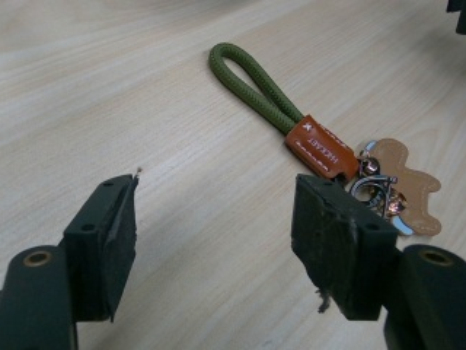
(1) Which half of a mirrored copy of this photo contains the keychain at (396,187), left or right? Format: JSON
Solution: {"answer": "left"}
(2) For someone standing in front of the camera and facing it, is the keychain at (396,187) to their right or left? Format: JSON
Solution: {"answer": "left"}
